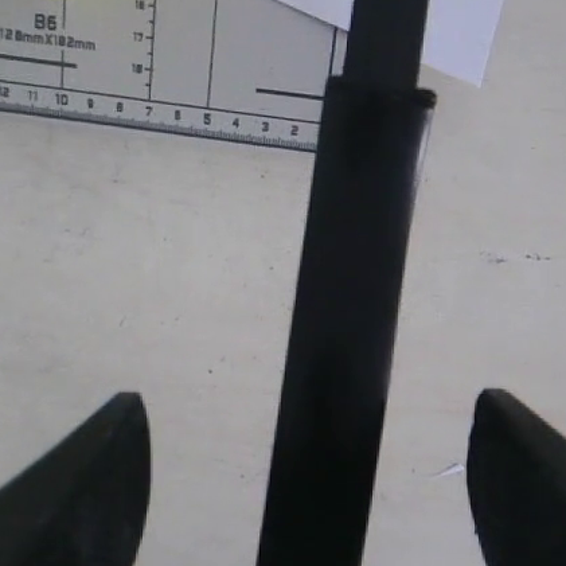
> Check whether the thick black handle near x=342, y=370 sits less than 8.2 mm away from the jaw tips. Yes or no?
No
